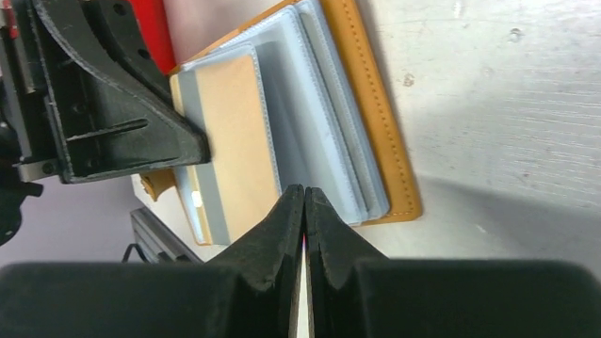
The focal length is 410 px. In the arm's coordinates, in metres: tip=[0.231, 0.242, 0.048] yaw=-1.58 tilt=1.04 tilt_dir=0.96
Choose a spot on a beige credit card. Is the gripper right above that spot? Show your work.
Beige credit card: at (230, 188)
Spot straight below the gripper: (368, 173)
Offset right in the image ≈ -0.050 m
Offset up in the image ≈ -0.016 m
Image right, in the arm's axes = (cos(yaw), sin(yaw)) = (cos(-1.58), sin(-1.58)) = (-0.009, -1.000)
Image up, in the arm's axes = (-sin(yaw), cos(yaw)) = (1.000, -0.009)
Move = offset right * image right + offset up * image up = -0.050 * (-0.009, -1.000) + (-0.016) * (1.000, -0.009) = (-0.016, 0.050) m
Target = tip + move = (0.231, 0.242) + (-0.016, 0.050) = (0.215, 0.292) m
Distance to move = sqrt((-0.016)^2 + 0.050^2) = 0.052 m
Lined up (within 0.02 m)? 0.052 >= 0.02, so no
